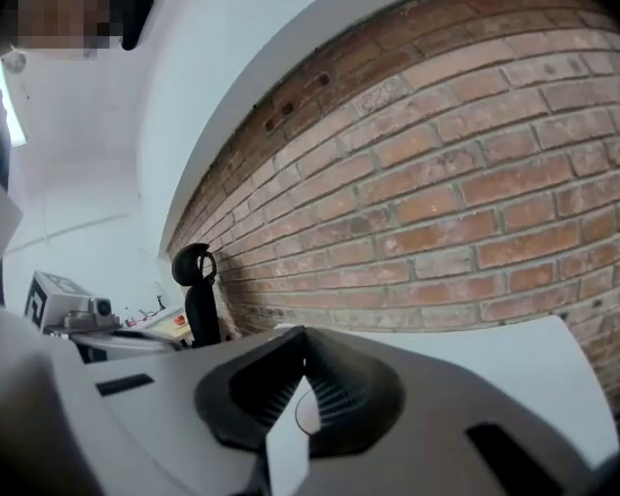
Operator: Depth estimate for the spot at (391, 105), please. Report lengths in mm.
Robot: ~245 millimetres.
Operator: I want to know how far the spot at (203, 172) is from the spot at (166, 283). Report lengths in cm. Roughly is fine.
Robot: ~208 centimetres.
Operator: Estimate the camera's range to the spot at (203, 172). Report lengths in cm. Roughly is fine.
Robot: ~61 centimetres.
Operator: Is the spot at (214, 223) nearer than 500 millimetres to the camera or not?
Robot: Nope.
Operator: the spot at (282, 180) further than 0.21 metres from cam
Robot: Yep.
